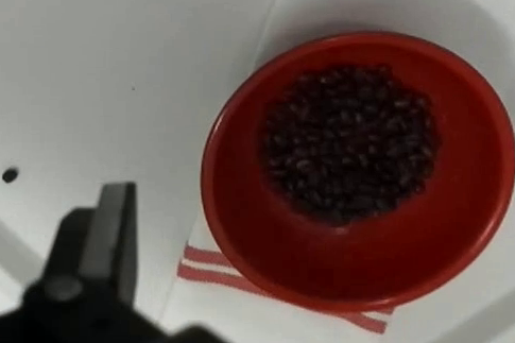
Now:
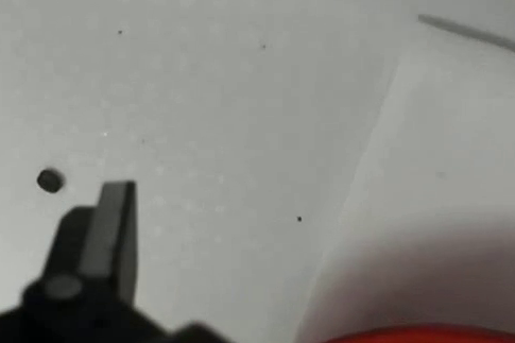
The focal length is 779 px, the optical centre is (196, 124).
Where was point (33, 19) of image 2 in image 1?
out of view
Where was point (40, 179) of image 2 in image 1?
out of view
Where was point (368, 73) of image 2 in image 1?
out of view
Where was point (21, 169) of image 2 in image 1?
out of view
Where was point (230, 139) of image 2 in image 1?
out of view
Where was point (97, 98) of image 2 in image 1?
out of view
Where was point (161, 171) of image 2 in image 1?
out of view
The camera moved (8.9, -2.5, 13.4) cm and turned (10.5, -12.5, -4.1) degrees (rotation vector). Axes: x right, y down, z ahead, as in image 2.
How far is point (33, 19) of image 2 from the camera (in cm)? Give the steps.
In image 1: out of view, so can't triangulate
Depth by eye ≈ 29.5 cm
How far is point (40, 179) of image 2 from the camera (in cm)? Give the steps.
In image 1: out of view, so can't triangulate
Depth by eye ≈ 30.6 cm
